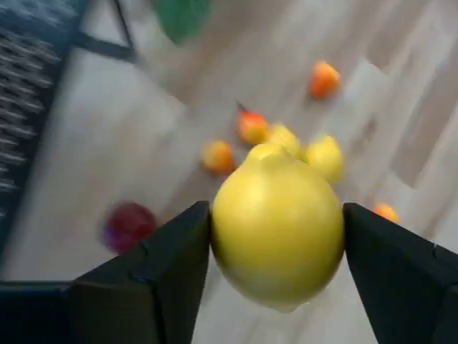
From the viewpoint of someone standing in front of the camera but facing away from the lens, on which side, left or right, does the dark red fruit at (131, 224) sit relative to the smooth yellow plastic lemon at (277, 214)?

Left.

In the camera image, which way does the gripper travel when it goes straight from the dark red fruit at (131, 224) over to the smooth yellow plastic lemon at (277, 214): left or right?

Right.

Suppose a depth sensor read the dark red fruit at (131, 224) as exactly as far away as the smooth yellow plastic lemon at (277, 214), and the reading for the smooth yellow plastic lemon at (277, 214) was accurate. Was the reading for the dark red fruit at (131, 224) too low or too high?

Too low.

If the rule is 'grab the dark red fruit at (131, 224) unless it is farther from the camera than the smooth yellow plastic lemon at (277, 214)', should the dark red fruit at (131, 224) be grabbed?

No.

